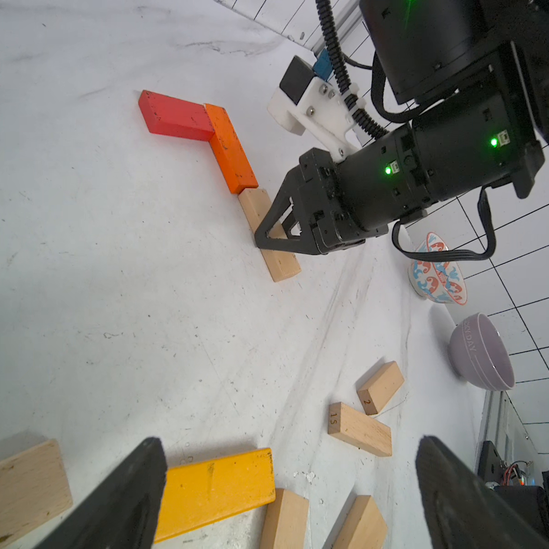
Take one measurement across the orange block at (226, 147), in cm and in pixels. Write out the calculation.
True size ≈ 8.9 cm
Opposite edges: (208, 104), (244, 188)
Size in the image = √((244 − 208)² + (188 − 104)²) = 91 px
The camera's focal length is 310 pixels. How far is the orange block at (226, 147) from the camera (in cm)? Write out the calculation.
Depth = focal length × true size / size in the image = 310 × 8.9 / 91 = 30.3 cm
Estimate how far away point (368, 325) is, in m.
0.381
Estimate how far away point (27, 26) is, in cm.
22.2
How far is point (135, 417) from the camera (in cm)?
17.6
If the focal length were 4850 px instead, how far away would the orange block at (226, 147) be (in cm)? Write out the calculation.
Depth = focal length × true size / size in the image = 4850 × 8.9 / 91 = 474.3 cm
